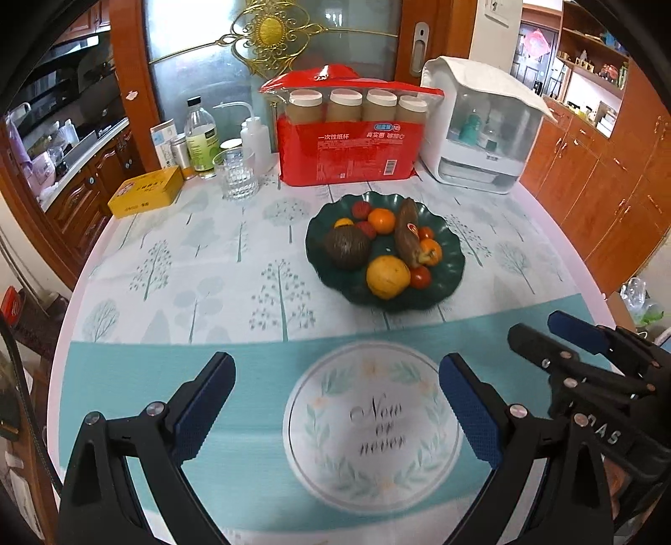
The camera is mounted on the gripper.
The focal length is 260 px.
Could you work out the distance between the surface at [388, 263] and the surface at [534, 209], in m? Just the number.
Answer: 0.539
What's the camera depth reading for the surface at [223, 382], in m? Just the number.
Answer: 0.097
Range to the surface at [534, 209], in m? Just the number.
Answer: 0.514
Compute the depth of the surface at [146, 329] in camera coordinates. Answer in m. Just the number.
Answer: 0.294
